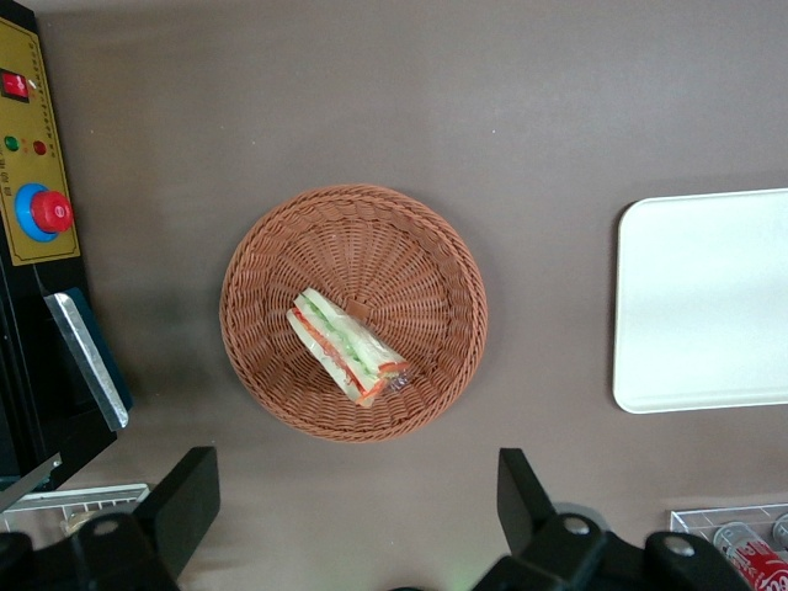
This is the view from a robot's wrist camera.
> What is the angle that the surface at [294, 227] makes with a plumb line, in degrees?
34 degrees
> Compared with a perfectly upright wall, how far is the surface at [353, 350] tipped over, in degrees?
43 degrees
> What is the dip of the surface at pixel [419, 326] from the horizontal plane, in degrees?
3 degrees
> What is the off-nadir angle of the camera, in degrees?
13 degrees
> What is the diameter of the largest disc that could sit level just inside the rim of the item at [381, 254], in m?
0.275 m
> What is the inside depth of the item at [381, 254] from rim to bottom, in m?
0.041 m
